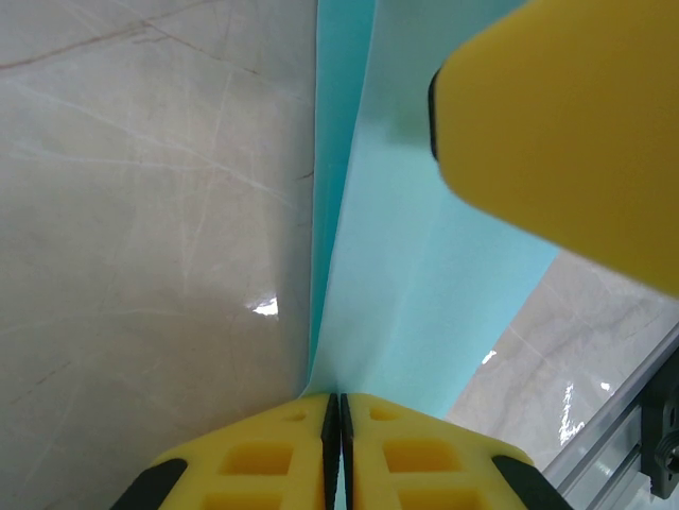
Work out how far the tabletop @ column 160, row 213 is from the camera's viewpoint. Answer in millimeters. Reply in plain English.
Along the camera's viewing axis, the tabletop @ column 160, row 213 is 68 mm out.
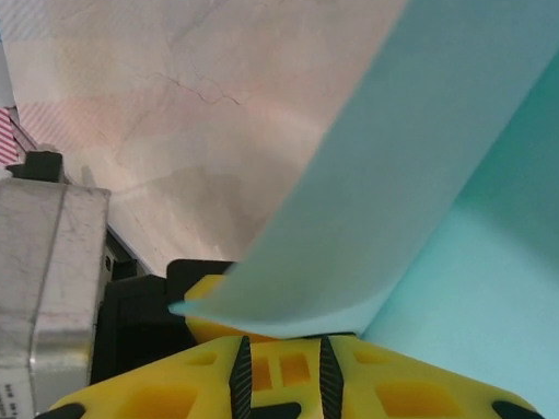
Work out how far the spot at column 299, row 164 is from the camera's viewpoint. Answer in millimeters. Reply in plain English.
Along the camera's viewing axis, the spot at column 299, row 164 is 165 mm out.
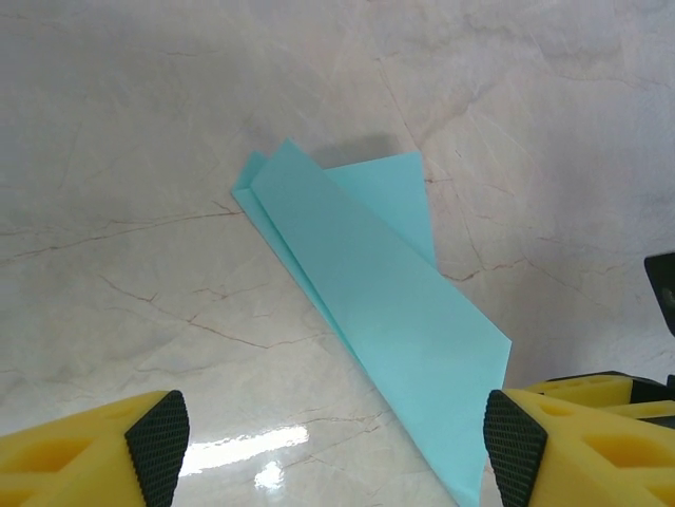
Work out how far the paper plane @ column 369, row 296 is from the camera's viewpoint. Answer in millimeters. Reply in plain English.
Along the camera's viewing axis, the paper plane @ column 369, row 296 is 171 mm out.
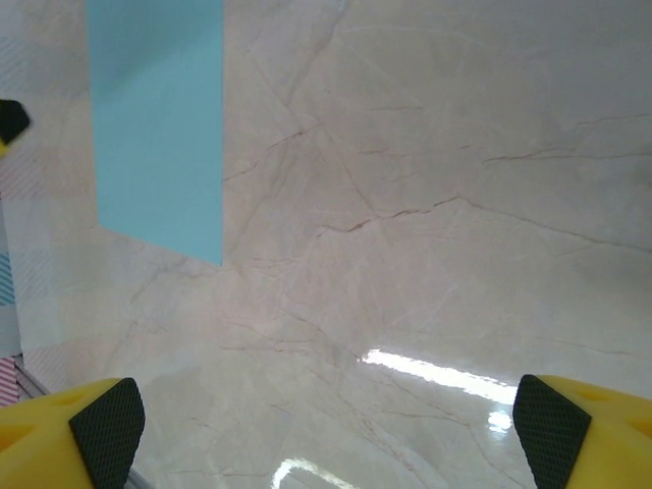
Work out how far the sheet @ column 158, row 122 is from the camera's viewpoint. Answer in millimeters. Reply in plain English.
Along the camera's viewing axis, the sheet @ column 158, row 122 is 273 mm out.
